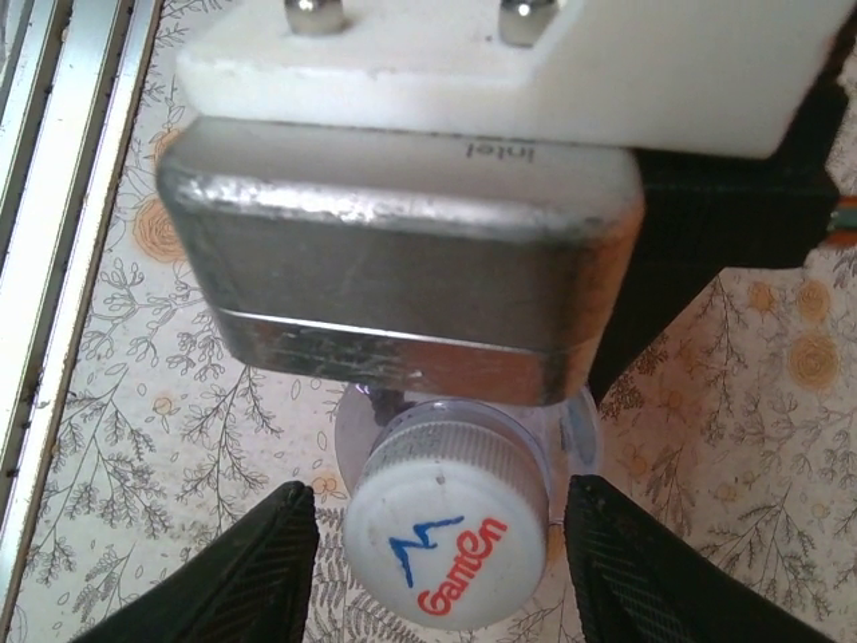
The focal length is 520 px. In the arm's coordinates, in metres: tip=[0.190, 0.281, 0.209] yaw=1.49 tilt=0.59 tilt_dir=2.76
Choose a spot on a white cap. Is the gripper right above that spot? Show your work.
White cap: at (445, 528)
Where the gripper would land: (441, 501)
Error right in the picture ≈ -0.004 m
Error up in the picture ≈ 0.002 m
Picture right, in the arm's axes = (cos(yaw), sin(yaw)) = (cos(1.49), sin(1.49)) = (0.081, 0.997)
Picture up, in the arm's axes = (-sin(yaw), cos(yaw)) = (-0.997, 0.081)
Move = error right × picture right + error up × picture up = -0.004 × (0.081, 0.997) + 0.002 × (-0.997, 0.081) = (-0.002, -0.004) m
Target = tip + move = (0.190, 0.281) + (-0.002, -0.004) = (0.188, 0.277) m
Distance to move = √((-0.002)² + (-0.004)²) = 0.004 m
Lined up (within 0.02 m)? 0.004 < 0.02, so yes
